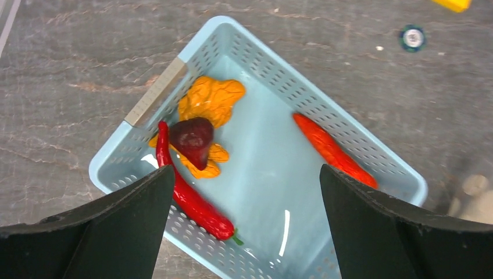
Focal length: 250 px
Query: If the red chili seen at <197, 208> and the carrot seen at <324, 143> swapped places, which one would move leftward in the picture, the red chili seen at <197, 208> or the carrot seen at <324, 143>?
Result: the carrot
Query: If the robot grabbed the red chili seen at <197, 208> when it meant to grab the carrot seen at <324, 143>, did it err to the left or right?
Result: left
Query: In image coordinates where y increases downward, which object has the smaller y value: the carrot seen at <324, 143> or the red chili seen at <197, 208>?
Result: the carrot
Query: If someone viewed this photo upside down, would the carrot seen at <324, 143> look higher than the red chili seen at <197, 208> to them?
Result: no
